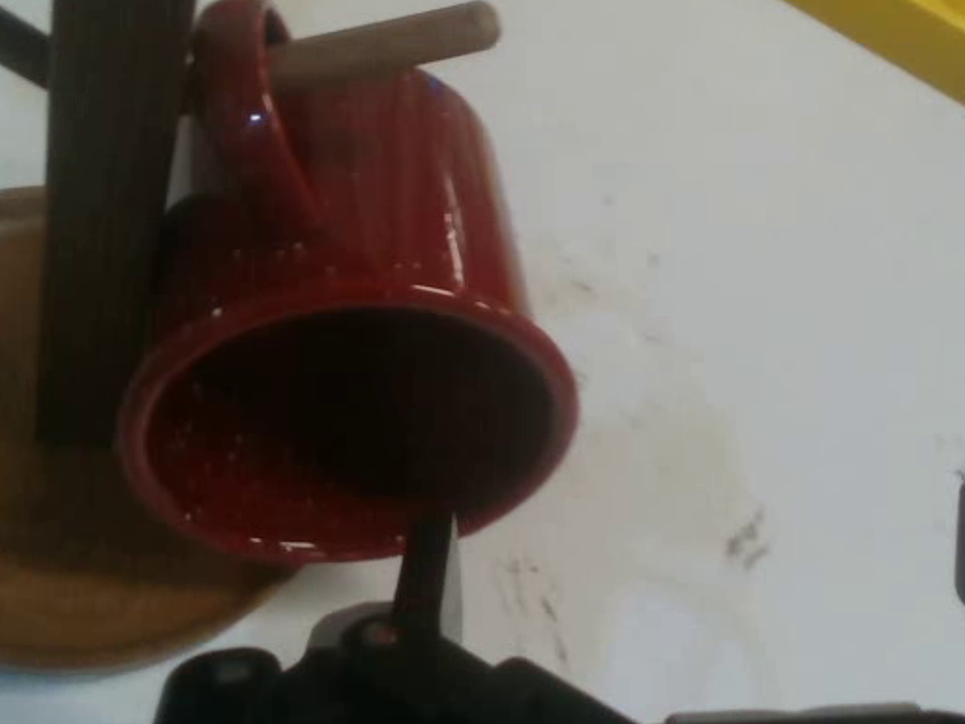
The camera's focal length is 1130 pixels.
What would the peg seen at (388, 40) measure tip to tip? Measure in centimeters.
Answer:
about 4.6 centimeters
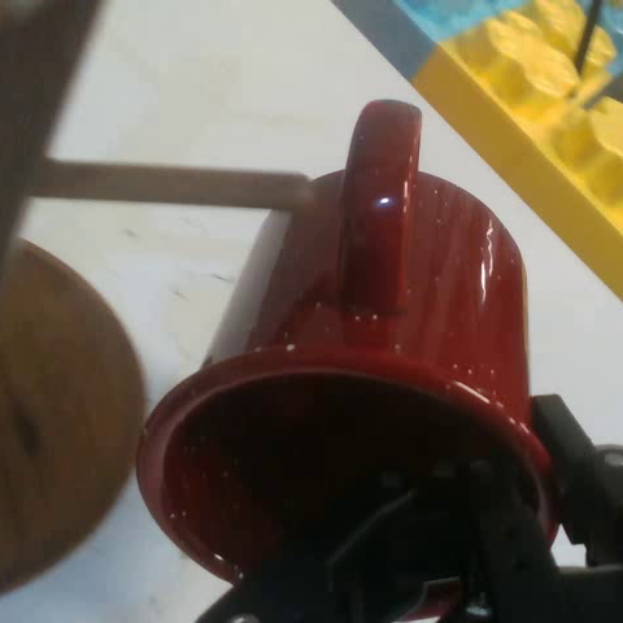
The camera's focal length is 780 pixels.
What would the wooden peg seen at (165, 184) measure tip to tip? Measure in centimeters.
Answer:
about 6.1 centimeters
